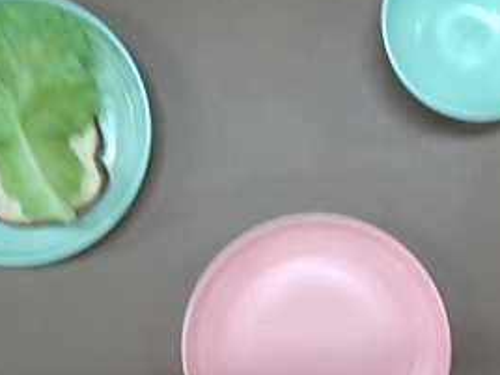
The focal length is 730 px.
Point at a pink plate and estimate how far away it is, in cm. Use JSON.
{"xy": [314, 346], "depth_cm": 55.7}
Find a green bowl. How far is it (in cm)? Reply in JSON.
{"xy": [480, 19], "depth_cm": 53.9}
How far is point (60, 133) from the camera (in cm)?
53.0
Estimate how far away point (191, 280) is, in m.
0.558
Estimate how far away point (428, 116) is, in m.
0.554
